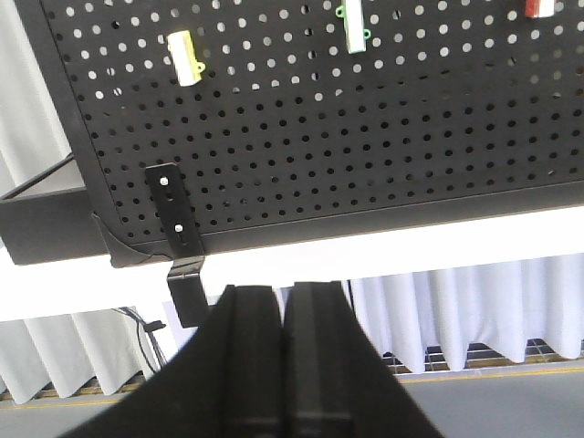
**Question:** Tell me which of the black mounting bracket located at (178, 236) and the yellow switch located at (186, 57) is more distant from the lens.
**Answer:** The black mounting bracket lies farther out.

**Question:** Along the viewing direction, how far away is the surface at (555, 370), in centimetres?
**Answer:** It's 126.1 cm away.

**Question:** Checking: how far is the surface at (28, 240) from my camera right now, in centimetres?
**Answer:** That's 47.6 cm.

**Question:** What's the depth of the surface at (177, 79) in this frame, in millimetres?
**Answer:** I'd estimate 366 mm.

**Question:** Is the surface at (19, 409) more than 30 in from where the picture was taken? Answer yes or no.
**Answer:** yes

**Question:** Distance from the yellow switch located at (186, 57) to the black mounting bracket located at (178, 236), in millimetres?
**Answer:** Estimated: 166 mm.

